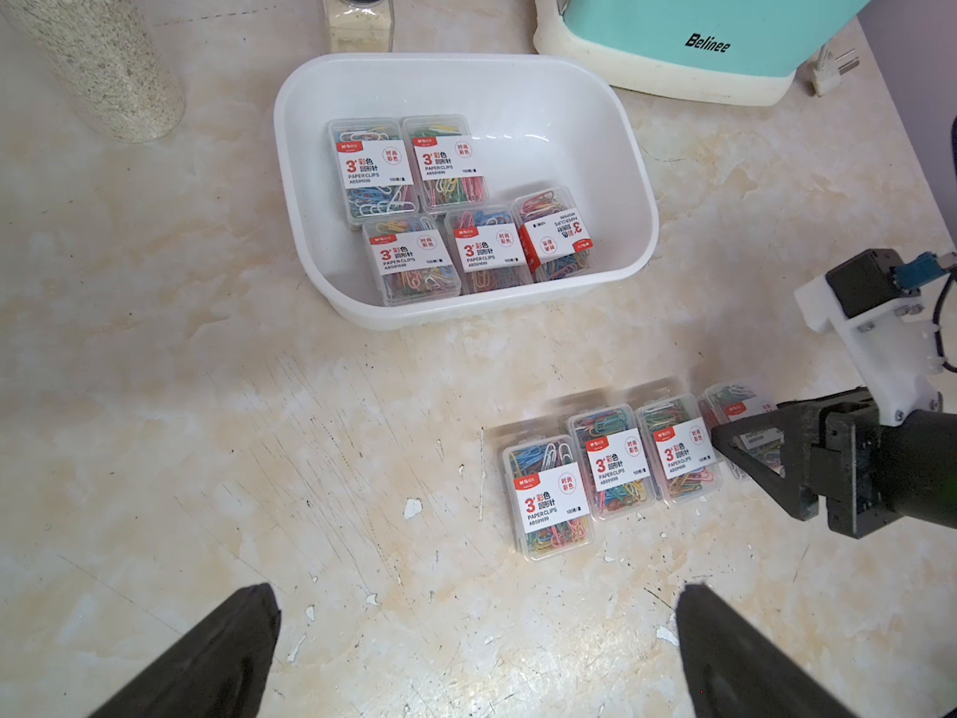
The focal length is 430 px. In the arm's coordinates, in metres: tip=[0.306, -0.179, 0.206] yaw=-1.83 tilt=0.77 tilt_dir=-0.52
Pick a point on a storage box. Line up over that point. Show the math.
Storage box: pixel (291, 170)
Spot straight below the gripper: (391, 540)
Gap right in the picture ≈ -0.070 m
Gap up in the picture ≈ 0.189 m
Picture right, in the arm's axes = (cos(yaw), sin(yaw)) = (cos(-1.83), sin(-1.83)) = (-0.256, -0.967)
Picture up, in the arm's axes = (-sin(yaw), cos(yaw)) = (0.967, -0.256)
Move = gap right × picture right + gap up × picture up = -0.070 × (-0.256, -0.967) + 0.189 × (0.967, -0.256) = (0.201, 0.019) m
New position = tip + move = (0.306, -0.179) + (0.201, 0.019) = (0.507, -0.160) m
Length of the move = √(0.201² + 0.019²) = 0.202 m
Already lined up (within 0.02 m)? 0.202 ≥ 0.02, so no
